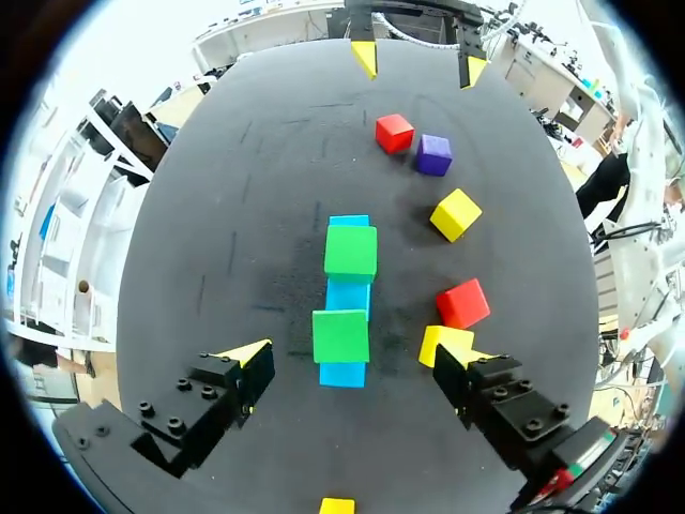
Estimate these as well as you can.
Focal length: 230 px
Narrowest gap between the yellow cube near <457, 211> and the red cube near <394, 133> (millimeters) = 81
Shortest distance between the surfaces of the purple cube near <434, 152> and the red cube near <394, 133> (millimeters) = 12
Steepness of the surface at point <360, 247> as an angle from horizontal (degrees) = 1
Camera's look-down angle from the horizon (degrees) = 72
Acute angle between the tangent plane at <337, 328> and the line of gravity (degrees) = 89
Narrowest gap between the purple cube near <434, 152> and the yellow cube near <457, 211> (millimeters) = 36
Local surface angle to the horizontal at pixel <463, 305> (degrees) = 2
